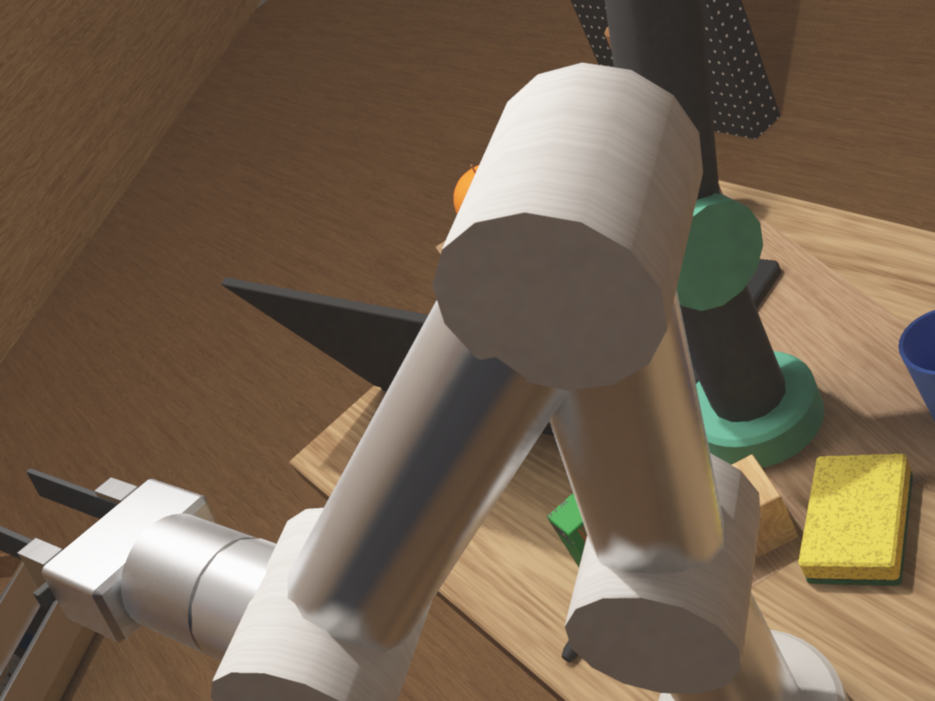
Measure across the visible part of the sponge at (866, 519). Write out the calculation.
Physical size ~ 6.5 cm
Edges: (807, 513), (907, 524)
Size in the image = sqrt((907 - 807)**2 + (524 - 513)**2) = 101 px
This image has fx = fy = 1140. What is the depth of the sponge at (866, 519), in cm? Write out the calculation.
Distance from the camera = focal length * physical size / size in the image = 1140 * 6.5 / 101 = 73.4 cm
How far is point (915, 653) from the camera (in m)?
0.721
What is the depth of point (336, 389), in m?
2.803
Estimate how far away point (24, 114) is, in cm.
408.5
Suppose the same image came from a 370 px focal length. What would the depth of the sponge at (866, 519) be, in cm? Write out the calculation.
Distance from the camera = focal length * physical size / size in the image = 370 * 6.5 / 101 = 23.8 cm
